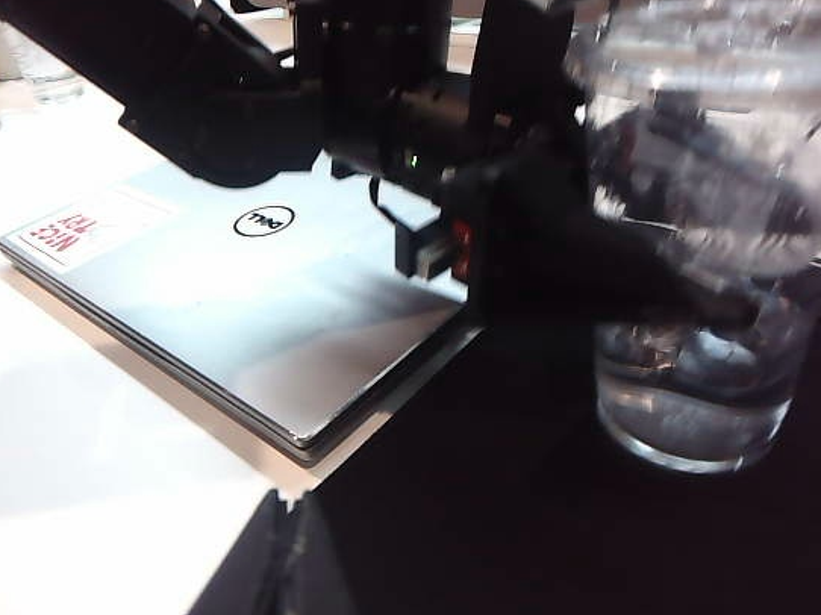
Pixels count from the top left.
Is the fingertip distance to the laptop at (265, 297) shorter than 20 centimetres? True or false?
False
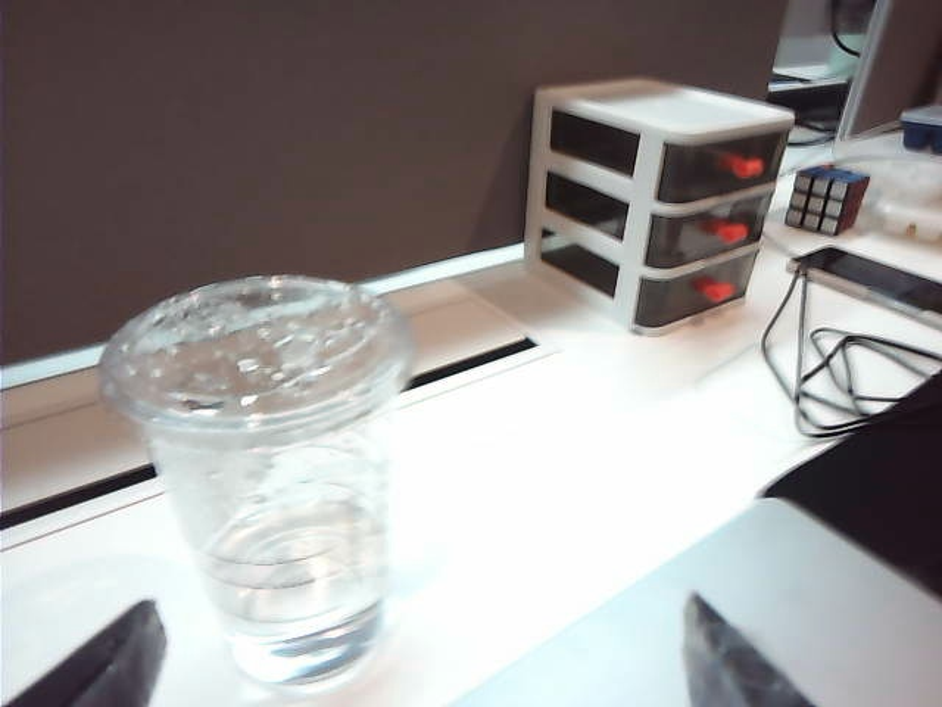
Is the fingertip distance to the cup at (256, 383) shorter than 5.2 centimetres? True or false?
False
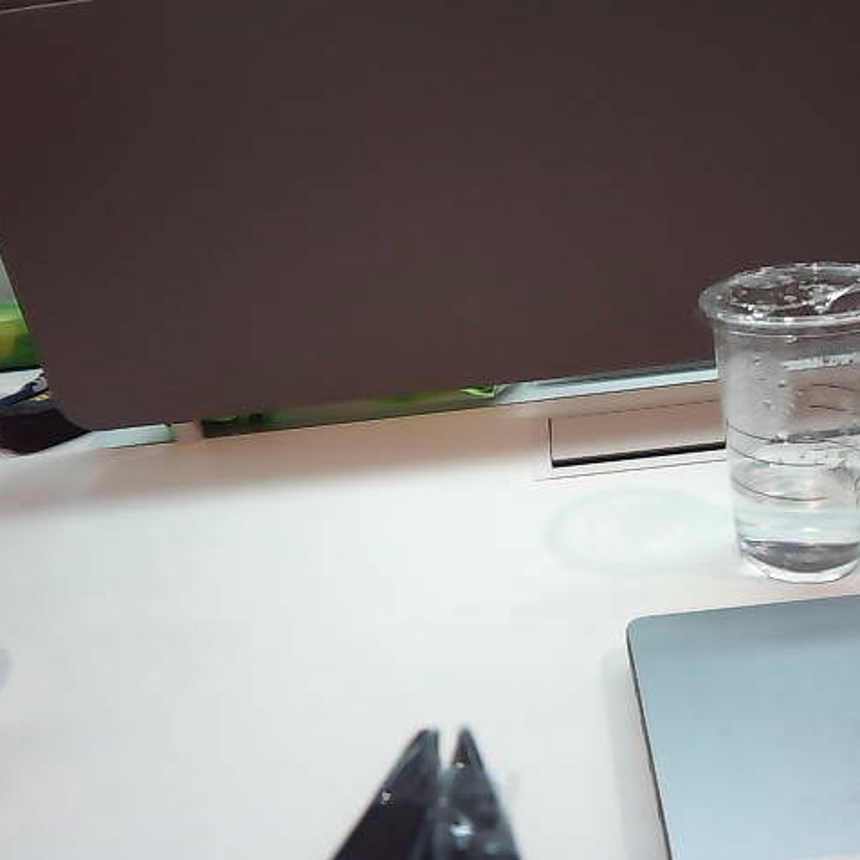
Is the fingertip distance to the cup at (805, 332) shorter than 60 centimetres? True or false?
True
